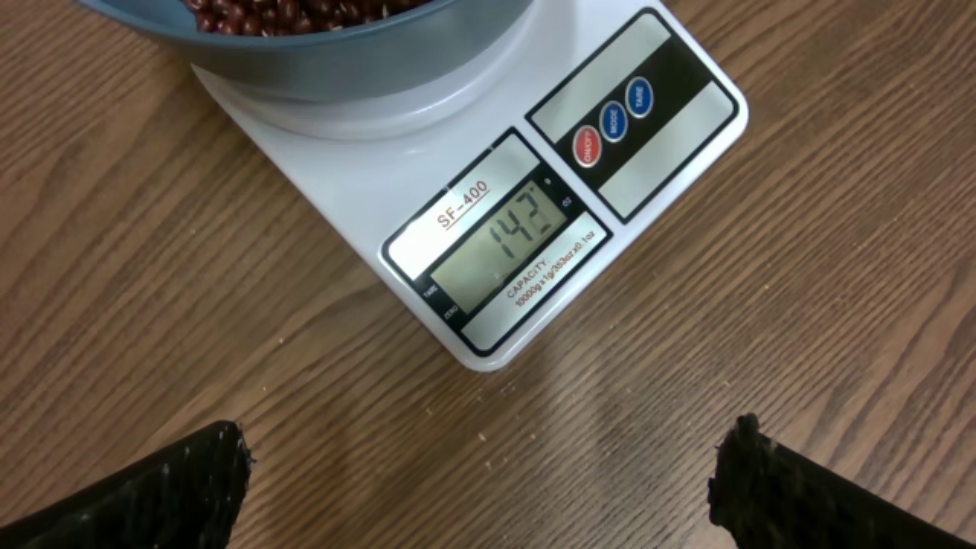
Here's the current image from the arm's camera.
Depth aside, aligning with the blue bowl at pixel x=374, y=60 needs a move of 2.7 cm left and 6.7 cm up.
The move that takes the tool tip to the scale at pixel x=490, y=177, in its own frame, is 0.1 cm right, 2.5 cm up and 10.7 cm forward.
